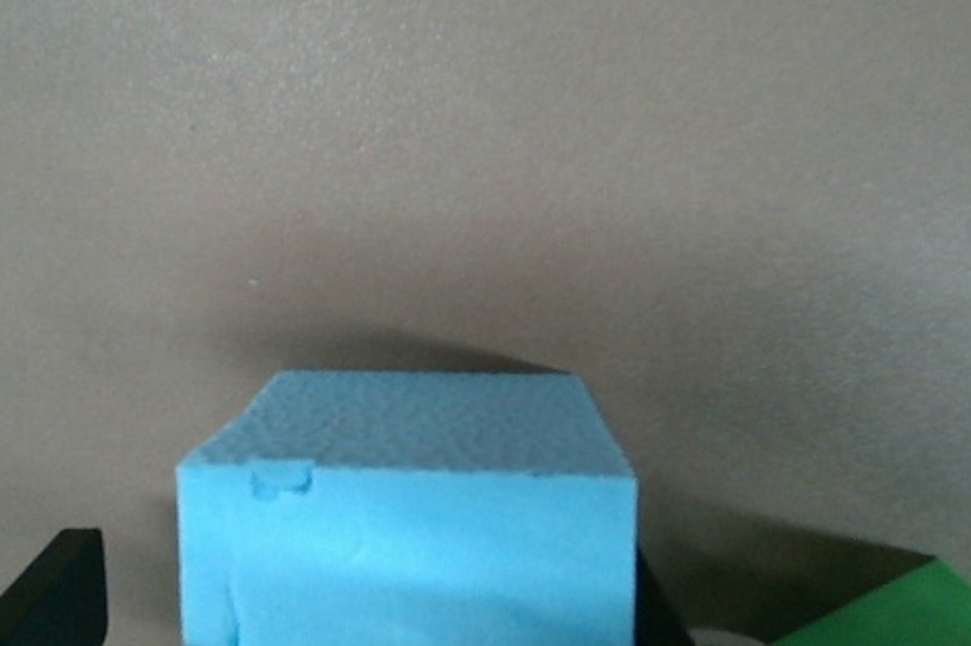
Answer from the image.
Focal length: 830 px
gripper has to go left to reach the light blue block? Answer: No.
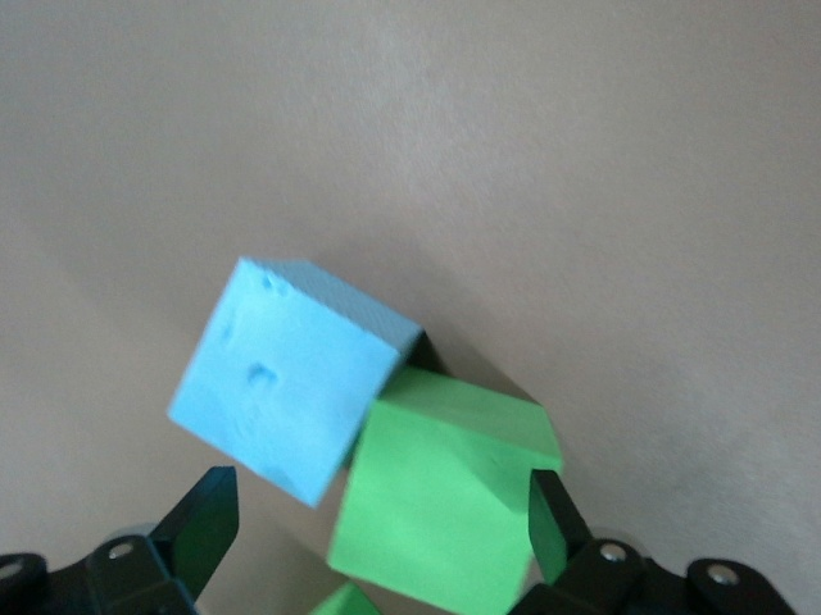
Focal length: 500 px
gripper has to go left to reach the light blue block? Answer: Yes.
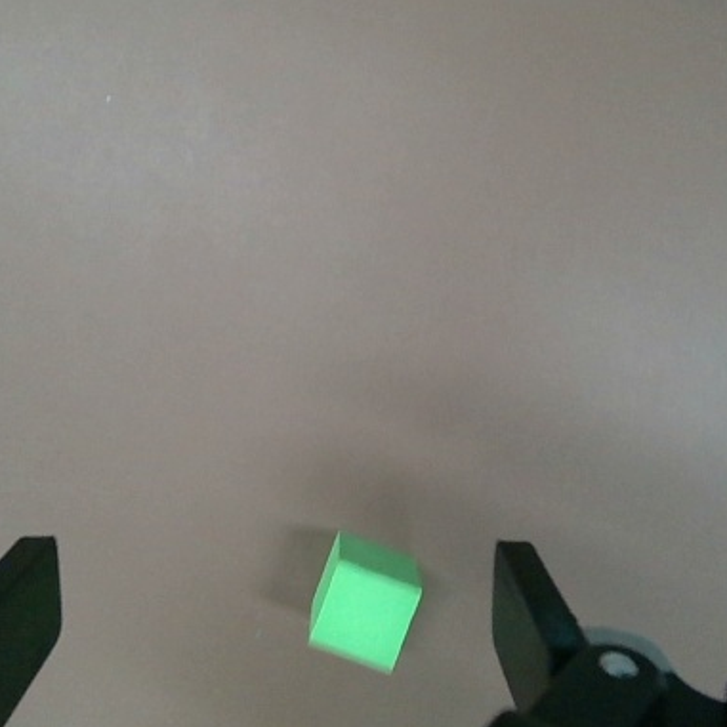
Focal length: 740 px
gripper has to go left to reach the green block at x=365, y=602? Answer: No.
